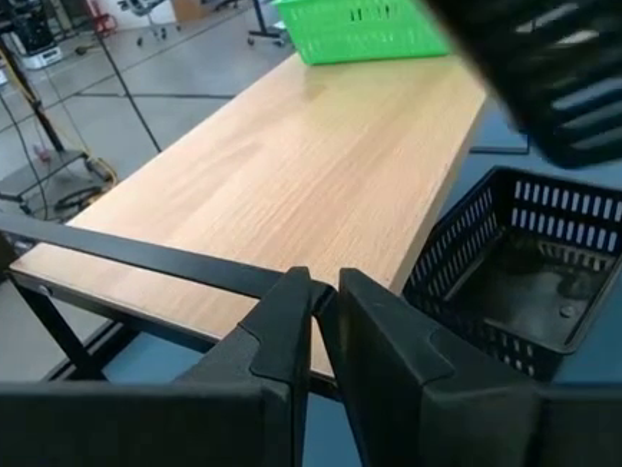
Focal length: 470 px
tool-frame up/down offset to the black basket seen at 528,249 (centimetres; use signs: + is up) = -9.6
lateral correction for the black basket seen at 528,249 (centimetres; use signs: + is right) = 18.4
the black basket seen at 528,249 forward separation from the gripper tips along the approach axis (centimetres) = 23.9
